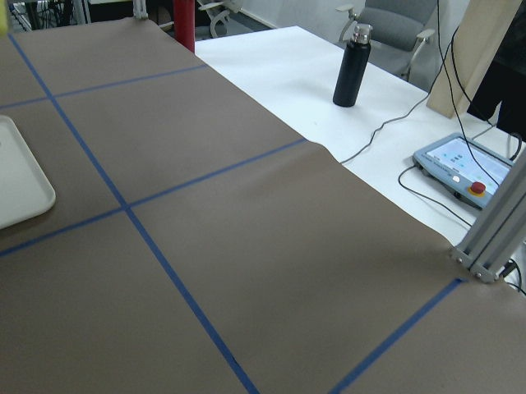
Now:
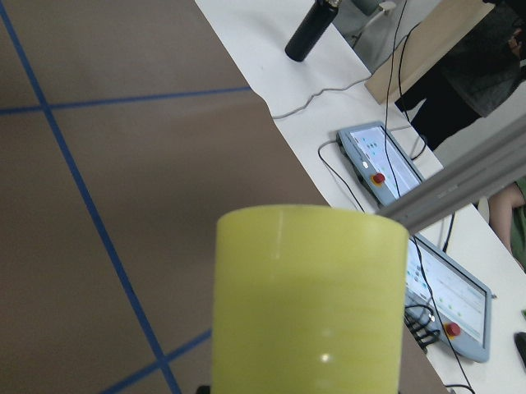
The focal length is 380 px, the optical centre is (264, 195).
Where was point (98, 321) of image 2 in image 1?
out of view
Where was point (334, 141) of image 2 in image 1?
[413, 166]
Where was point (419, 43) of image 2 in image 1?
[468, 44]
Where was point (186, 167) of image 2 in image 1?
[261, 226]
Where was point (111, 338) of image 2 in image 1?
out of view
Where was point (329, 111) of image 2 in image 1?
[396, 140]
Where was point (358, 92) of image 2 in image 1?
[422, 114]
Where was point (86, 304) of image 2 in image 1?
[190, 382]
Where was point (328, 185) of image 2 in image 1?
[421, 210]
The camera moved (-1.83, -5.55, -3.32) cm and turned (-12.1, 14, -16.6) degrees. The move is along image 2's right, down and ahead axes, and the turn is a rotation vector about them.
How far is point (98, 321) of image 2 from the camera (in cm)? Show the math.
Same point in image 1: out of view, so can't triangulate
Depth ~ 44.3 cm
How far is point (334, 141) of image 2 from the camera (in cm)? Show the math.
Same point in image 1: (413, 166)
Lens distortion: small
Without the rotation = (413, 166) rotated by (12.1, -14, 16.6) degrees = (330, 118)
Shift in y = 118 - 141 = -23 px
Pixels from centre = 118 - 195 = -77 px
Depth = (focal length * move down - pixels from centre * move ahead) / shift = (380 * (-5.55) - (-77) * (-3.32)) / (-23) = (-2109 - 255.64) / (-23) = -2364.64 / (-23) = 102.8 cm
